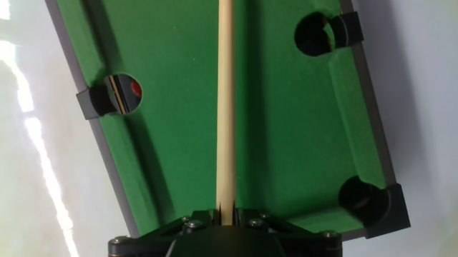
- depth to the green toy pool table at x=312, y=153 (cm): 27.9
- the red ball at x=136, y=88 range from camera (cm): 28.8
